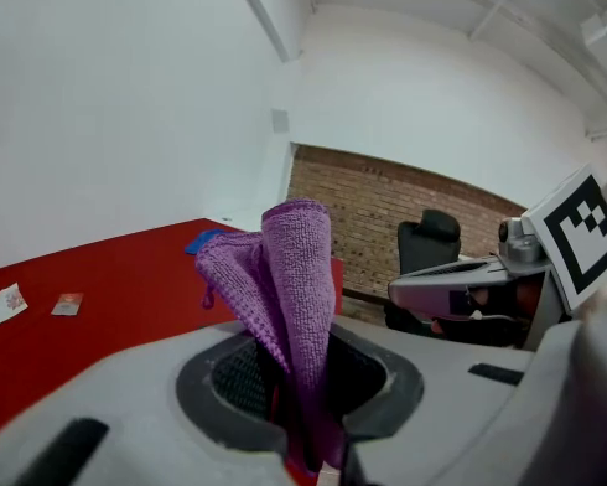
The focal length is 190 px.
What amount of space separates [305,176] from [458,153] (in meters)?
1.568

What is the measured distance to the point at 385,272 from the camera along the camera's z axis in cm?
194.8

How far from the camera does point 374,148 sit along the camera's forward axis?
1.538 m

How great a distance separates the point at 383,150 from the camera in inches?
60.18

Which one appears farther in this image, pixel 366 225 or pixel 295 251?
pixel 366 225

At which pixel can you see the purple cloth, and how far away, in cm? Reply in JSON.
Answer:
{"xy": [286, 290], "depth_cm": 8.4}

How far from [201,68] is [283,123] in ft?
3.327

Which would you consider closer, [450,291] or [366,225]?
[450,291]

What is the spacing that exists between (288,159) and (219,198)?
91.5 cm

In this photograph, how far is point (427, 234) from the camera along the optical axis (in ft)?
3.752

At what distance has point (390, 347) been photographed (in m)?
0.069

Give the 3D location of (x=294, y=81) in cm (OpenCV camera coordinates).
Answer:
(-7.8, -159.6, 145.4)

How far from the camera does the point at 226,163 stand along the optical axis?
1045 millimetres

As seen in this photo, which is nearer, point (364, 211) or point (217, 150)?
point (217, 150)

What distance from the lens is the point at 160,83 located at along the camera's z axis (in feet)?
1.443

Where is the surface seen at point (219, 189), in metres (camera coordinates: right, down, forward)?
(-0.521, -0.329, 1.065)

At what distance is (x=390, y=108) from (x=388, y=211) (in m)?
1.010

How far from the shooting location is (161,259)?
498 millimetres
